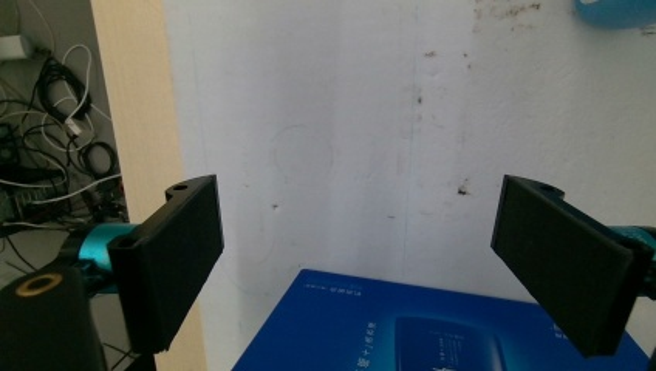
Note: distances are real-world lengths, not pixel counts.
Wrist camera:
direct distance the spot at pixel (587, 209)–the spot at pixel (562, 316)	20.4 cm.
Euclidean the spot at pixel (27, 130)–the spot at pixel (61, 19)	40.4 cm.
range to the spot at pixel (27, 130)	113.0 cm.
